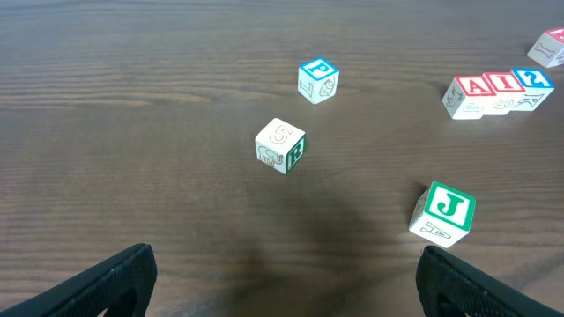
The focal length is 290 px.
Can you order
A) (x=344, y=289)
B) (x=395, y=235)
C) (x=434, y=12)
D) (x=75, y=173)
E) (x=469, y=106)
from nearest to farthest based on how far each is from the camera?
1. (x=344, y=289)
2. (x=395, y=235)
3. (x=75, y=173)
4. (x=469, y=106)
5. (x=434, y=12)

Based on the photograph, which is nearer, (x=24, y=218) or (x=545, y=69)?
(x=24, y=218)

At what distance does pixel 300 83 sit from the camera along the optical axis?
294mm

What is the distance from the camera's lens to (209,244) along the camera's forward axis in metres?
0.208

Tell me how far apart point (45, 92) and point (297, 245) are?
31.6 centimetres

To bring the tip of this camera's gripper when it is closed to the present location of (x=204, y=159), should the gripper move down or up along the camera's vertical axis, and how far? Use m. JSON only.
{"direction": "up", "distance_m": 0.033}

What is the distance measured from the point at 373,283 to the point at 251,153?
5.58 inches

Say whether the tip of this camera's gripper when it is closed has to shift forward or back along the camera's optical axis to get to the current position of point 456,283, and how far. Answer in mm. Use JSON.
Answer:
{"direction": "back", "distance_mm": 20}

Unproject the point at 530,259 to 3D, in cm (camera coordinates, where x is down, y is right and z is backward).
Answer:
(7.2, 17.6, -20.2)

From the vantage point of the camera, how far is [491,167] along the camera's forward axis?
0.250 metres

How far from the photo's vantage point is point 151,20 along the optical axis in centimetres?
39.5

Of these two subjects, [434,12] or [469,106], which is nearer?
[469,106]

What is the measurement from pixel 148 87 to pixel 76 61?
0.366ft

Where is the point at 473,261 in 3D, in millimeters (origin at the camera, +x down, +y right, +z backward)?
(73, 134, -201)

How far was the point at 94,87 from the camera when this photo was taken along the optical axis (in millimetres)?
310

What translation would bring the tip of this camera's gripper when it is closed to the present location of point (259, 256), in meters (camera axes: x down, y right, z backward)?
(0.036, -0.017, -0.108)

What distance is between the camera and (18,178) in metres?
0.241

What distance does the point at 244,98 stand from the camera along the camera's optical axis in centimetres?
30.1

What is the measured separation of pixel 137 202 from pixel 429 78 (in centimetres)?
32.3

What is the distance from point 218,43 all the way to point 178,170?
19.4 centimetres

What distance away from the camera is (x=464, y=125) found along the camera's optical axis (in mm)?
280

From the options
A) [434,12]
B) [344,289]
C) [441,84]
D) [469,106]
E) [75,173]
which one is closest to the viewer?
[344,289]

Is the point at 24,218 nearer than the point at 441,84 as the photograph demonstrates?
Yes

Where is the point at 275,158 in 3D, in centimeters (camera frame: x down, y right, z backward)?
(0.0, -0.7, -23.2)

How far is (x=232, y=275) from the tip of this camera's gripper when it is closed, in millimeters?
115

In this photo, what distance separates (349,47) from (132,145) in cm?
27.3

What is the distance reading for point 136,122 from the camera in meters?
0.279
